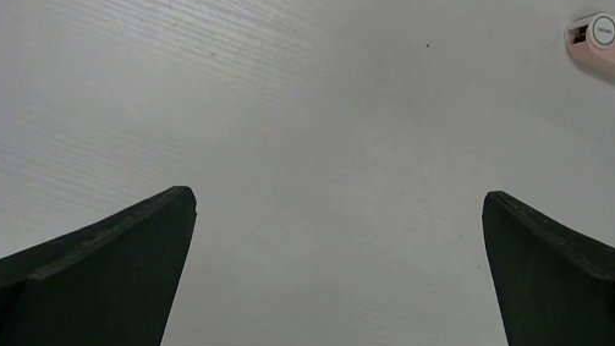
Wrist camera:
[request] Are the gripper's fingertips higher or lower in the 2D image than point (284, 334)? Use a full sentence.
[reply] In the 2D image, the gripper's fingertips appear higher than point (284, 334).
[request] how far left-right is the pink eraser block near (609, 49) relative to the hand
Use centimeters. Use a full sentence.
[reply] Centering the tool tip on the pink eraser block near (609, 49) calls for a sideways translation of 18.9 centimeters right.
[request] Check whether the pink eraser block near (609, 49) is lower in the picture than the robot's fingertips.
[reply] No.
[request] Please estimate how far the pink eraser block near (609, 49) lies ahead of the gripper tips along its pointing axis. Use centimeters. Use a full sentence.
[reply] In the gripper's forward direction, the gap from the tips to the pink eraser block near (609, 49) measures 18.9 centimeters.
